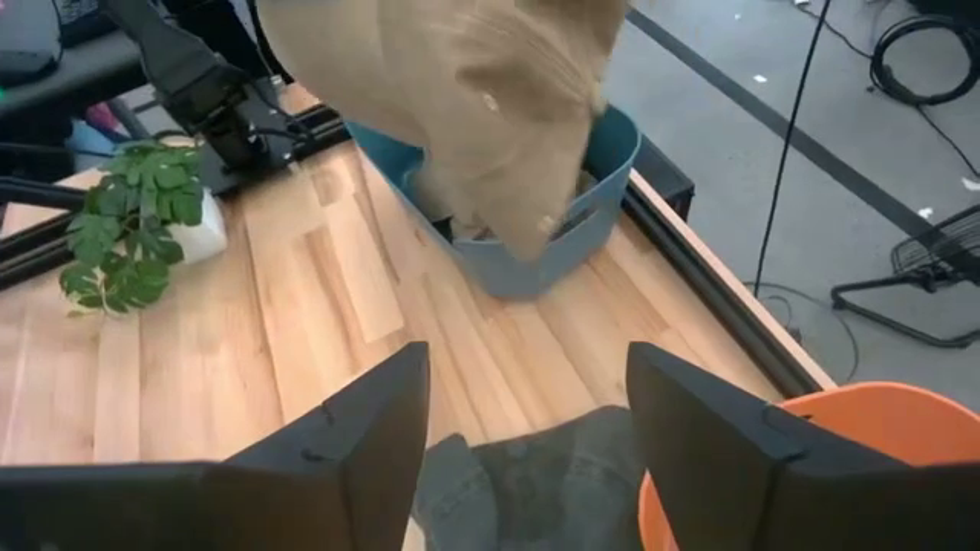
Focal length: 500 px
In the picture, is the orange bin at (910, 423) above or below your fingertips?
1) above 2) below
2

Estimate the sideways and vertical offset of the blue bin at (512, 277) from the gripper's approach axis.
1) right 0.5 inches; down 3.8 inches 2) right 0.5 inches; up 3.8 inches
1

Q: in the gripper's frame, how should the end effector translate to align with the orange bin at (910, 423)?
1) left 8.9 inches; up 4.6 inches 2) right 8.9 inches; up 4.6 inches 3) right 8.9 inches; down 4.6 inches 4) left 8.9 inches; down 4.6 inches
3

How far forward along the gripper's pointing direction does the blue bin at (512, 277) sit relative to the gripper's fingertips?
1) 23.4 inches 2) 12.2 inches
2

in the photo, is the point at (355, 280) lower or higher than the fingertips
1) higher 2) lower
1

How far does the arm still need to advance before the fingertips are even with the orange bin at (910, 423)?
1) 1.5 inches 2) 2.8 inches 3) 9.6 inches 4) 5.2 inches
4

